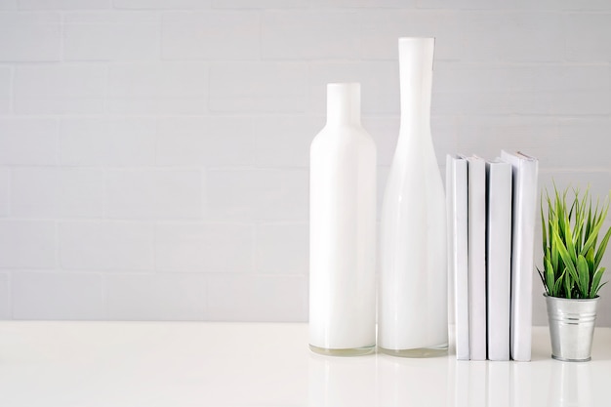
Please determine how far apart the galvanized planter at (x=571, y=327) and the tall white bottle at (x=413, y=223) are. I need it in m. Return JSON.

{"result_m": 0.205}

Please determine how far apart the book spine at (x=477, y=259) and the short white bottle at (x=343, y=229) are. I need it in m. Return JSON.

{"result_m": 0.148}

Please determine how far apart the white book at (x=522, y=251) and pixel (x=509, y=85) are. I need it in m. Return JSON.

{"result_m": 0.284}

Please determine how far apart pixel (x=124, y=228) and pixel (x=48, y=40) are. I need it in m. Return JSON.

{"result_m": 0.259}

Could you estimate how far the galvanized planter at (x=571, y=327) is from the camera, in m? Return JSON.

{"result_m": 1.185}

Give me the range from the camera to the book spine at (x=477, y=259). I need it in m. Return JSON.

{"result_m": 1.178}

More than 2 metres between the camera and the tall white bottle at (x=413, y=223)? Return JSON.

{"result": false}

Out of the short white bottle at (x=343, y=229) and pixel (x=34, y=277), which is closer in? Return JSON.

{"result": "short white bottle at (x=343, y=229)"}

